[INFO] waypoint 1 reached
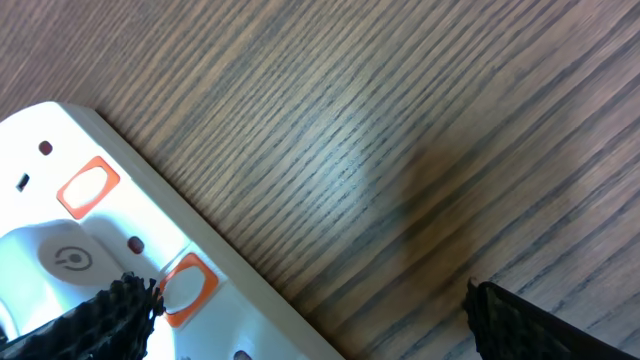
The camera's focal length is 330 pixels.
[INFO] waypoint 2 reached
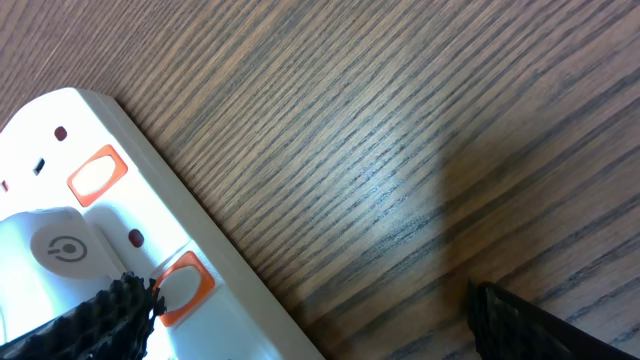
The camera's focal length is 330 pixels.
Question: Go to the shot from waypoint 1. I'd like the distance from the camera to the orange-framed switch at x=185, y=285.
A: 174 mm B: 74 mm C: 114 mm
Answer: C

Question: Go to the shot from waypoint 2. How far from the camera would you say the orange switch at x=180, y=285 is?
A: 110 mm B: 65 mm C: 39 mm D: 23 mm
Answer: A

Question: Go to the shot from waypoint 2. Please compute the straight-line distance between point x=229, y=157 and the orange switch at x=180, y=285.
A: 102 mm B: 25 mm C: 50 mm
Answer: C

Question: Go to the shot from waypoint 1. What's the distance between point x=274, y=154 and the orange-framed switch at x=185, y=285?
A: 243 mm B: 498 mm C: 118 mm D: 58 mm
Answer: D

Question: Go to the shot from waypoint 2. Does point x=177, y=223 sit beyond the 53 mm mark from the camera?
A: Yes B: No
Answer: A

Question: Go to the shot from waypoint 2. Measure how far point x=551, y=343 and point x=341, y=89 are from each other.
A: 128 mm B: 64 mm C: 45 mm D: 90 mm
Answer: D

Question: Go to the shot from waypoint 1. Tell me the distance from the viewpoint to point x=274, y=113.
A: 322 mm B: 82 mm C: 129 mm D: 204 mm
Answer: C

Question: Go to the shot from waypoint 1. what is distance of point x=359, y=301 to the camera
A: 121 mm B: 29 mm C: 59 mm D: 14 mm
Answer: A

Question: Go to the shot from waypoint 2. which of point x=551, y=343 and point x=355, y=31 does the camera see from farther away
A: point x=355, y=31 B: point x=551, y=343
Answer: A

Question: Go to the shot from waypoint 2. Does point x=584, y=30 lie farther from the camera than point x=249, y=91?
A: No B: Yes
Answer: A

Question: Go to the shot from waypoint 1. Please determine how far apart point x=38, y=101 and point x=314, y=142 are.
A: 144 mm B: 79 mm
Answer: A

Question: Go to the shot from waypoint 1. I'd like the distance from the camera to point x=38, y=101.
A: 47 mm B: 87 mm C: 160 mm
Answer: C

